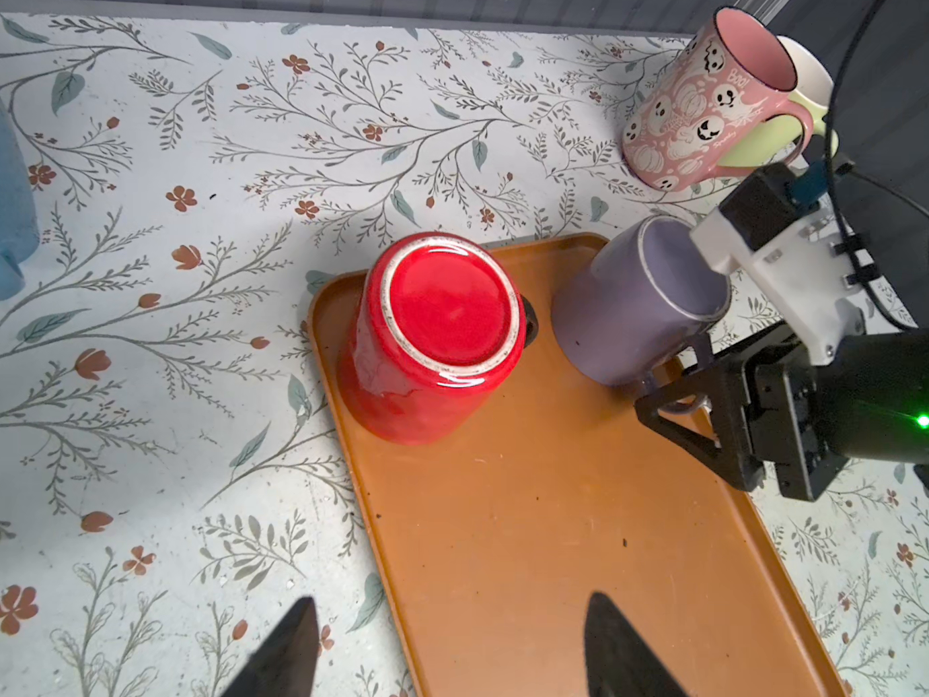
If a pan meant to centre the tilted purple mug at (629, 308) went the right way but far too far, which edge of the view would the tilted purple mug at (629, 308) drift toward, right or left? left
Suppose the tilted purple mug at (629, 308) stays put and the red mug at (434, 335) gets nudged away from it. Seen from the camera, does the red mug at (434, 335) slide left or right? left
